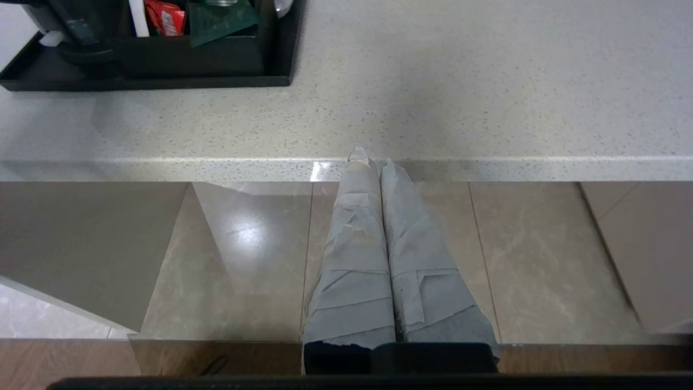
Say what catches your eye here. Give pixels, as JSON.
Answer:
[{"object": "tray", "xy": [163, 80]}]

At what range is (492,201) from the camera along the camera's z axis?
1300 millimetres

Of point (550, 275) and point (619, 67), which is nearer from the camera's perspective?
point (619, 67)

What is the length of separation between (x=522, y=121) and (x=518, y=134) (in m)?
0.019

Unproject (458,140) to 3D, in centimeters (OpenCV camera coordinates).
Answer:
(11.0, -5.6, 34.8)

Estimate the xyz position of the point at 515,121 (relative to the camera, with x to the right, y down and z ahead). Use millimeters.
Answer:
(172, -77, 358)

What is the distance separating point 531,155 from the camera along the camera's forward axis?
0.340m

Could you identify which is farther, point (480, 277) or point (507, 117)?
point (480, 277)

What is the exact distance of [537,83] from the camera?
0.384 m

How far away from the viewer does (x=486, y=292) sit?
1.149m

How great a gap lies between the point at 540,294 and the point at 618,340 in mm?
249

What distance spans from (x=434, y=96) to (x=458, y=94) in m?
0.027

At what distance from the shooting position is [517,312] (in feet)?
3.661

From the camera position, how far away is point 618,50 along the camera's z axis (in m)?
0.411

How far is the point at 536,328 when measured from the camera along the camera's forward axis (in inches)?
42.91

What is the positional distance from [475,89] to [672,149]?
199 millimetres

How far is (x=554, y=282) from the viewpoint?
3.807ft
